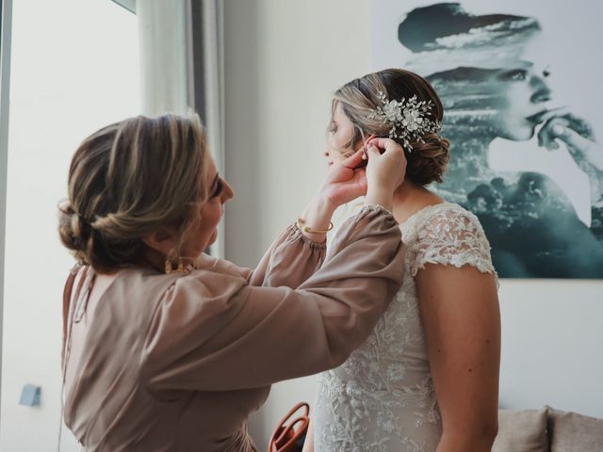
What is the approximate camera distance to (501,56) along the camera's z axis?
239 cm

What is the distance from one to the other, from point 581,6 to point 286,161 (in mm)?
1439

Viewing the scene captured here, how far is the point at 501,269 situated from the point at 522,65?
875 millimetres

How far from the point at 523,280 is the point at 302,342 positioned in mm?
1724

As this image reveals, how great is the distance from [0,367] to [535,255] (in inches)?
80.5

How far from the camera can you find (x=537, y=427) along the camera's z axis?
2072 millimetres

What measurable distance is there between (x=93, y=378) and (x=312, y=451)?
2.41 feet

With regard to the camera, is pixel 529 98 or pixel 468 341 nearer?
pixel 468 341

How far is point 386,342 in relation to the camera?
1.17 m

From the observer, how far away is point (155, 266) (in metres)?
1.01

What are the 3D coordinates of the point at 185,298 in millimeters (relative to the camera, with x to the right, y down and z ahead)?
(-184, 114, 876)

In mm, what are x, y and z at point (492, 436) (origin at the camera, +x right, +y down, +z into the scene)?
(376, 415, 1092)

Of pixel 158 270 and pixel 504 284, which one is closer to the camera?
pixel 158 270

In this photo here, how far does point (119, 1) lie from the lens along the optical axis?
7.83 ft

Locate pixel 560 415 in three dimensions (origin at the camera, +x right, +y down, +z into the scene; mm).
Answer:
(980, 719, 2098)

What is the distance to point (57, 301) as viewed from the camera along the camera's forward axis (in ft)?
7.89

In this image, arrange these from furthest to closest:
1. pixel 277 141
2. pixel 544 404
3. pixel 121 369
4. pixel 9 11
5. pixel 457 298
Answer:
pixel 277 141 > pixel 544 404 > pixel 9 11 > pixel 457 298 > pixel 121 369

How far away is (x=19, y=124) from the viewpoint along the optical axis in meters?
2.16

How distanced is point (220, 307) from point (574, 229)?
1.88 meters

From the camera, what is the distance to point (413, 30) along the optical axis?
252 cm

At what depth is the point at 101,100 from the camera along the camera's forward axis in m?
2.48

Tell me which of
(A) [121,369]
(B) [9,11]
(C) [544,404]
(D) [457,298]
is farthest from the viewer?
(C) [544,404]

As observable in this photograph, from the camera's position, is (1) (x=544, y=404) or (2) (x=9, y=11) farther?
(1) (x=544, y=404)
